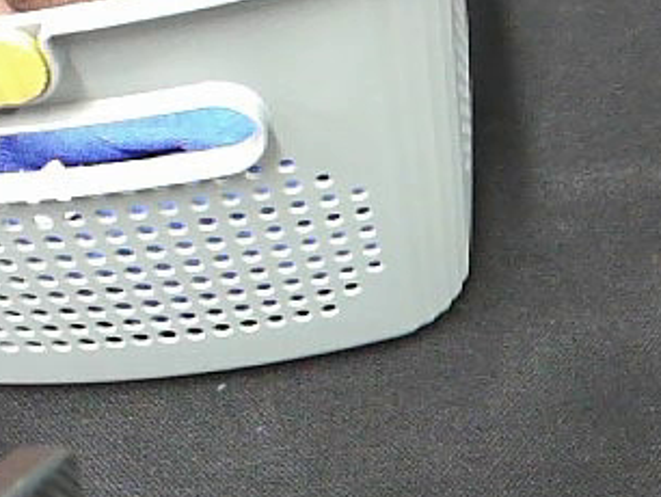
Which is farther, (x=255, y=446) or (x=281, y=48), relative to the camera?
(x=255, y=446)

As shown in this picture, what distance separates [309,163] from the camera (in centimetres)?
33.9

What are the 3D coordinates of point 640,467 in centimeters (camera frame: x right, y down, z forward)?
(11.2, 8.0, 38.0)

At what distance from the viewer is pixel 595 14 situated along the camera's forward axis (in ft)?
1.78

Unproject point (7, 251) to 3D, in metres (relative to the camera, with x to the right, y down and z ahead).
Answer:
(-0.107, 0.001, 0.369)

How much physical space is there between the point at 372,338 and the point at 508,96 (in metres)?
0.16

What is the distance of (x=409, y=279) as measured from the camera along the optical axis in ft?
1.32

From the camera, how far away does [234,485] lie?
16.04 inches

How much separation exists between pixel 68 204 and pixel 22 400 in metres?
0.13

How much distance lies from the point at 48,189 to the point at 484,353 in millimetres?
181

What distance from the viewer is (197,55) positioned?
29.7 centimetres

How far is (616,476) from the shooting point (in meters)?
0.38

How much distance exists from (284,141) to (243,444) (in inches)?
5.56

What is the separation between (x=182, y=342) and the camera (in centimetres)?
41.4

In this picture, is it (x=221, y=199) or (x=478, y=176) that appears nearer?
(x=221, y=199)

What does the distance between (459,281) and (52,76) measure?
0.19m

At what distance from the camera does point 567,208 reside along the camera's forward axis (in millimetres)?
462

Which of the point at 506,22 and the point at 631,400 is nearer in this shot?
the point at 631,400

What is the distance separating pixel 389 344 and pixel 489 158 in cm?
11.0

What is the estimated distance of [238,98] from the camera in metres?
0.31

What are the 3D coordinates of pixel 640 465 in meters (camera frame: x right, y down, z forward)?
(0.113, 0.079, 0.380)
